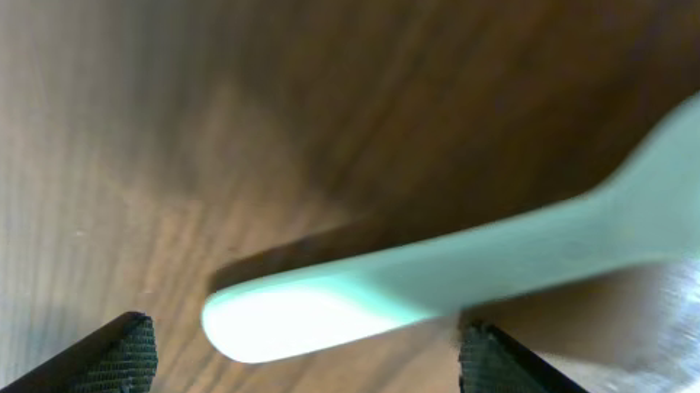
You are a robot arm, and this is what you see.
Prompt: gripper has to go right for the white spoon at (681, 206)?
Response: Yes

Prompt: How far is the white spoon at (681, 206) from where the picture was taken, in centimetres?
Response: 6.9

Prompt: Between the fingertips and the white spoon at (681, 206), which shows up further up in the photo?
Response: The white spoon at (681, 206)

